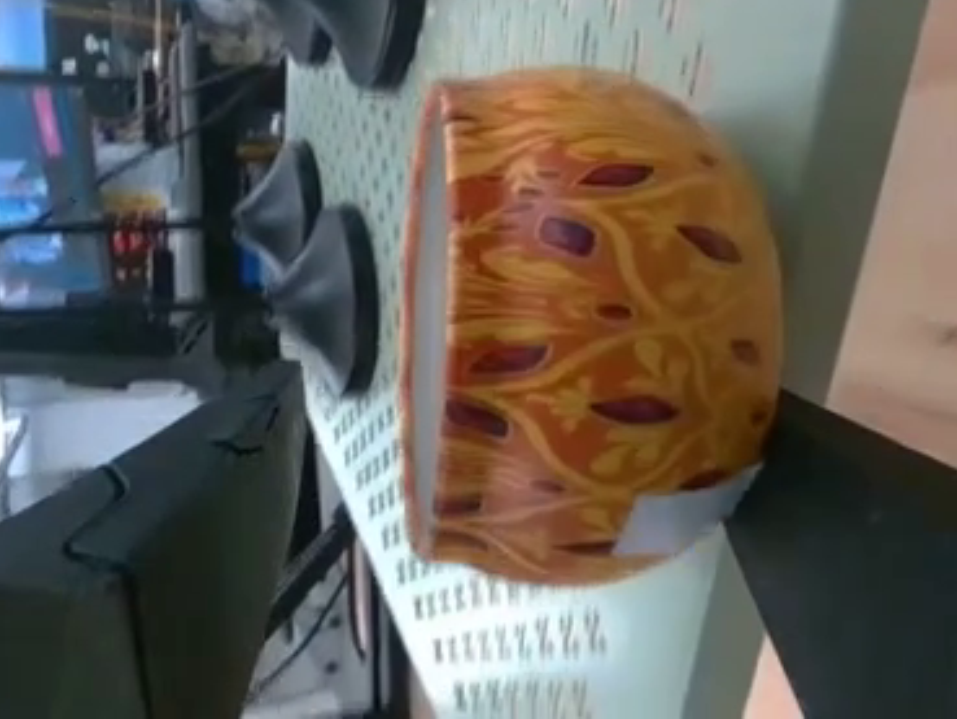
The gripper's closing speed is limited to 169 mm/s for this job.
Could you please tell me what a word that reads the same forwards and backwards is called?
A word that reads the same forwards and backwards is called a palindrome.

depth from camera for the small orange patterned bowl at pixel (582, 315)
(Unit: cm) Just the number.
7.8

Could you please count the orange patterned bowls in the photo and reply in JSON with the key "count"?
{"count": 1}

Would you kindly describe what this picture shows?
A patterned bowl in orange and yellow with dark purple shapes rests on a pale perforated surface beside black suction-cup-like objects, with dark gripper fingers at the edges and a cluttered room behind.

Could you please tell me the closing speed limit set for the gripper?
The gripper's closing speed is limited to 169 mm/s.

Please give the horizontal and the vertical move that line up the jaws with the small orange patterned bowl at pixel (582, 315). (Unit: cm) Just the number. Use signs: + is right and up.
0.4, 2.3

